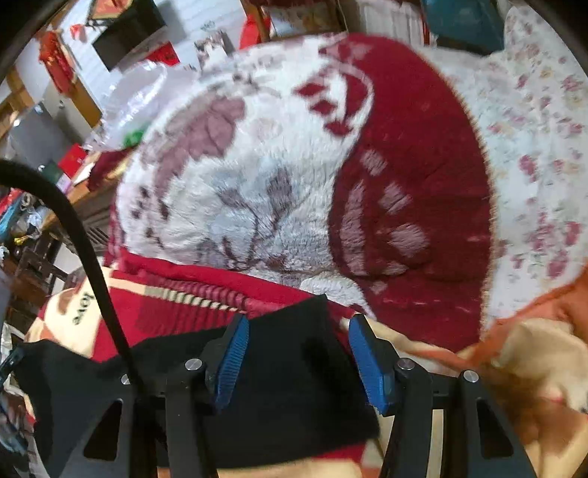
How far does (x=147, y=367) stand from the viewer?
0.400ft

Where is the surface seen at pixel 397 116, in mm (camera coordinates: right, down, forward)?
(82, -100, 152)

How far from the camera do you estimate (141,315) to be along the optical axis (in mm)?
195

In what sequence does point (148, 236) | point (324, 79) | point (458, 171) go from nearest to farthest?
point (458, 171), point (324, 79), point (148, 236)

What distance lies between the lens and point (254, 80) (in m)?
0.23

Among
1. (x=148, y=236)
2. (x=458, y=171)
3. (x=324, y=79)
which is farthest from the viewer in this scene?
(x=148, y=236)

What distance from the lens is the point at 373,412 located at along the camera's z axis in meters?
0.11

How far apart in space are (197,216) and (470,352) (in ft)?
0.86

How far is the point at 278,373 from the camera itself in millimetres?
135

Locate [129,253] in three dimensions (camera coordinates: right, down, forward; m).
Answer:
(-0.203, 0.013, 0.231)

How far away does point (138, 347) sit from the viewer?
0.429 feet

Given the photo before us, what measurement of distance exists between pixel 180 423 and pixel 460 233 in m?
0.20

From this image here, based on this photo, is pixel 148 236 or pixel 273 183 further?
pixel 148 236

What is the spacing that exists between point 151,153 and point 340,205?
9.61 inches

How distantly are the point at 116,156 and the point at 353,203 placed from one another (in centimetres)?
67.3

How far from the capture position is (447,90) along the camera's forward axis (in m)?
0.15

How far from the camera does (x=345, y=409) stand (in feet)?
0.38

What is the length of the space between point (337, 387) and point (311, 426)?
0.03 metres

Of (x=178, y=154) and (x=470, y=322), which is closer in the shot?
(x=470, y=322)

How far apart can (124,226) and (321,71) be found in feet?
1.05

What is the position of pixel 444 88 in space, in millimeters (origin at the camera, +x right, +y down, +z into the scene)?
(145, -152, 153)

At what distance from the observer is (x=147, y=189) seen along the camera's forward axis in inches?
8.96

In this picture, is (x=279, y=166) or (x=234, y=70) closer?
(x=279, y=166)
